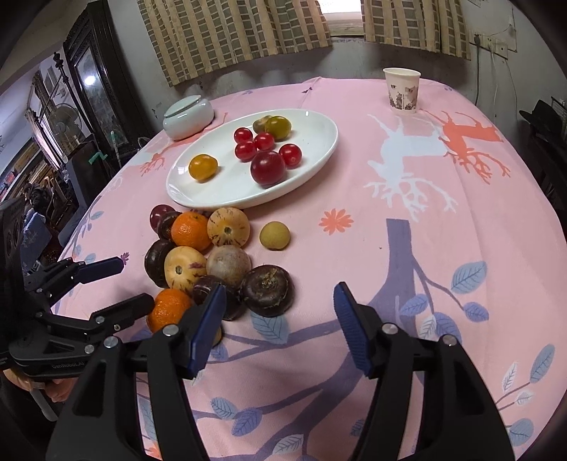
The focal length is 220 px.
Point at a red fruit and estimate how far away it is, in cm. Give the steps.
Pixel: (268, 165)
Endpoints: (250, 170), (285, 165)
Size in the image = √((285 - 250)² + (170 - 165)²) = 35 px
Real size ≈ 3.9 cm
Depth = focal length × real size / size in the image = 220 × 3.9 / 35 = 24.5 cm
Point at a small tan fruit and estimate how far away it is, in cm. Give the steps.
Pixel: (229, 225)
Endpoints: (207, 227), (250, 227)
Size in the image = 250 - 207 = 43 px
Real size ≈ 4.1 cm
Depth = focal length × real size / size in the image = 220 × 4.1 / 43 = 21.0 cm
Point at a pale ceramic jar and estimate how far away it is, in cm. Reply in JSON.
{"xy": [190, 114], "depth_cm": 43.6}
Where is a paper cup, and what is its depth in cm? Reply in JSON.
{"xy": [402, 82], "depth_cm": 26.6}
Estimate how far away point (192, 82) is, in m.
0.997
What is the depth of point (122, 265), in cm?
18.3
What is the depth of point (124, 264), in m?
0.249
